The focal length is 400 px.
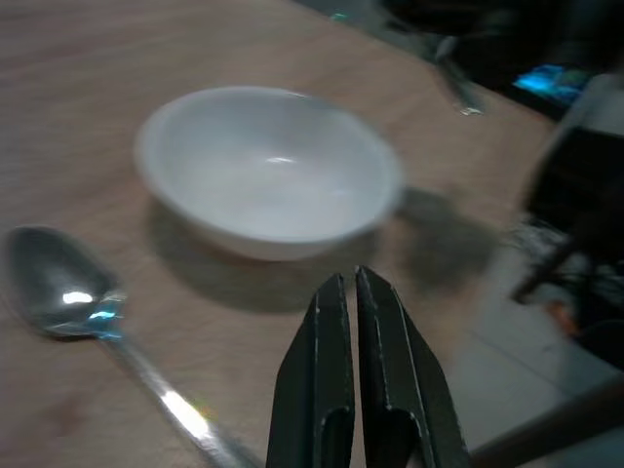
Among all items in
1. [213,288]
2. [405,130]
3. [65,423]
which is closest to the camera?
[65,423]

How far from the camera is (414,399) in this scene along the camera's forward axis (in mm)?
67

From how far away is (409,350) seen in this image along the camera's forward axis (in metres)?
0.08

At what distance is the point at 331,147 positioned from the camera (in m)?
0.29

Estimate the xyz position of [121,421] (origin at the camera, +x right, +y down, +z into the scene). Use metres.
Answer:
(-0.076, 0.075, 0.153)

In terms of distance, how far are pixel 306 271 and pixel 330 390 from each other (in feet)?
0.53

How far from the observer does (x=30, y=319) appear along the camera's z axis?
17.1cm

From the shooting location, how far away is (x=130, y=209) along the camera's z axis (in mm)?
226

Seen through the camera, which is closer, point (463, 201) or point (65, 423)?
point (65, 423)

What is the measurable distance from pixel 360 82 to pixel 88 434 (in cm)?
40.1

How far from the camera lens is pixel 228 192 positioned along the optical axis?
9.70 inches

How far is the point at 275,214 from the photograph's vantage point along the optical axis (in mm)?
248

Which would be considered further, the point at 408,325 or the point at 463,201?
the point at 463,201

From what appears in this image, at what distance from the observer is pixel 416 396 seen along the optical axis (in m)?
0.07

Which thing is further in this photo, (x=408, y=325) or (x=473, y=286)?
(x=473, y=286)

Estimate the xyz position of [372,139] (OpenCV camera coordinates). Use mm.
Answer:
(40, -63, 280)

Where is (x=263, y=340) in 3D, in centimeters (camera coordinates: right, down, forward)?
(-2.6, 5.4, 19.3)

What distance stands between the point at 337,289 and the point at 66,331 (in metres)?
0.14

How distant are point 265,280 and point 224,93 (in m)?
0.13

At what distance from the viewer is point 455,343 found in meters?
0.22

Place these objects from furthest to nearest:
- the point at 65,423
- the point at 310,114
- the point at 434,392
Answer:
the point at 310,114
the point at 65,423
the point at 434,392

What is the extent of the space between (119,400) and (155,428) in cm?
1.9
